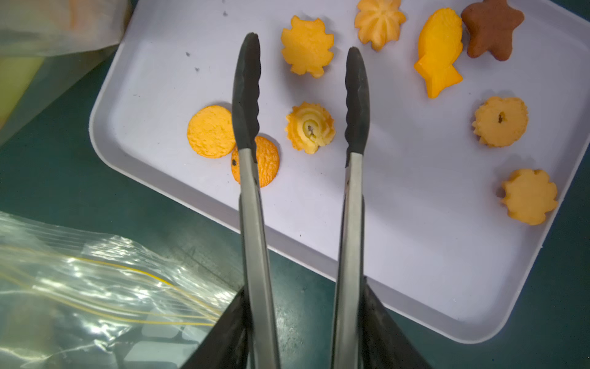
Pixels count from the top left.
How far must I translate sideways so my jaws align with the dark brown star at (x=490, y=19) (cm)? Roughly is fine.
It comes to 15 cm to the right.

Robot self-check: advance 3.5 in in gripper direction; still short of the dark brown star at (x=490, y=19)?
Yes

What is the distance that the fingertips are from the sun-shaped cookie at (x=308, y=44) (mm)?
173 mm away.

